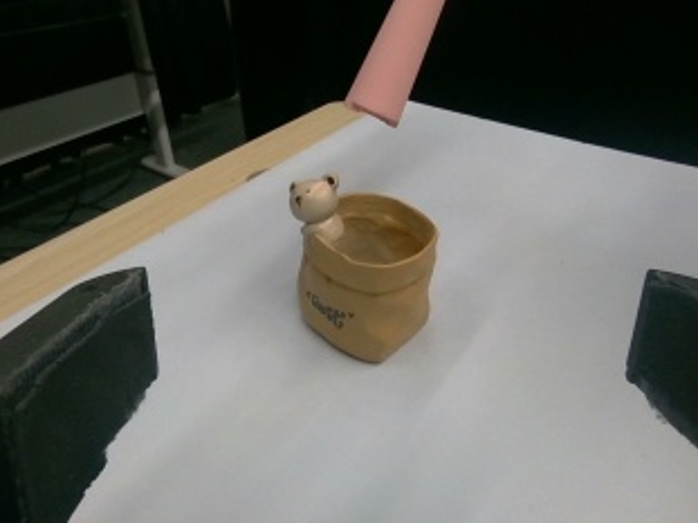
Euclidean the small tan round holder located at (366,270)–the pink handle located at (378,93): 89 mm
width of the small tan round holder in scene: 74 mm
